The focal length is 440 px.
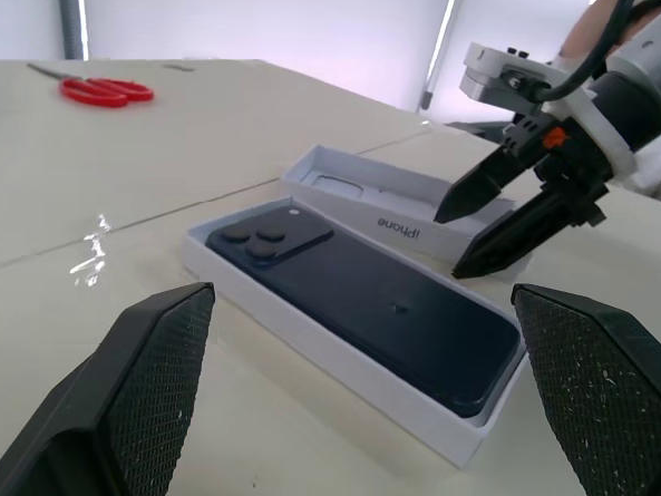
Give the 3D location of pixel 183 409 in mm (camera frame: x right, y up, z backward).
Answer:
(-28, -31, -82)

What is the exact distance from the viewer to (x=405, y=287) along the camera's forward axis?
22.3 cm

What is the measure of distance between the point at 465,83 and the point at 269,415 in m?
0.205

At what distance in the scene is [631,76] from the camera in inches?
9.16

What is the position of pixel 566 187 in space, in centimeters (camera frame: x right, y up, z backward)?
(12.9, 3.3, -24.1)

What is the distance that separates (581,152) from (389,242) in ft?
0.418

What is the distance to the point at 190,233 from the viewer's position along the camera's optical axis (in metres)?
0.227

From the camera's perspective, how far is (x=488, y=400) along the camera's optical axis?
6.68 inches

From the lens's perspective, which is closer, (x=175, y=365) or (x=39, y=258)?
(x=175, y=365)

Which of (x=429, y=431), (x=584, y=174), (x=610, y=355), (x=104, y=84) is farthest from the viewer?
(x=104, y=84)

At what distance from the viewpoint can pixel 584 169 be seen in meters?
0.236

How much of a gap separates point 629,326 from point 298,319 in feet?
0.444

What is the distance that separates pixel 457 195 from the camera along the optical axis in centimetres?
30.4

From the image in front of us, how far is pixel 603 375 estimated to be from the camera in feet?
0.229

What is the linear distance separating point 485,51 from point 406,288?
13.1 centimetres

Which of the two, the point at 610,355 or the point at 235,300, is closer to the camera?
the point at 610,355

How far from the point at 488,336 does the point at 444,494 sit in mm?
73

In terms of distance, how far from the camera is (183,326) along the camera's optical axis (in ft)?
0.273

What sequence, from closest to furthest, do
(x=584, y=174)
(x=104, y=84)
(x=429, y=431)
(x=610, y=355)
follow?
(x=610, y=355)
(x=429, y=431)
(x=584, y=174)
(x=104, y=84)

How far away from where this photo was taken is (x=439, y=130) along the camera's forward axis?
26.51 inches

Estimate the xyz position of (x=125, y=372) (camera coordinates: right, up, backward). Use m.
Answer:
(-0.029, -0.018, -0.062)

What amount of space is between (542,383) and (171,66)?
2.253ft
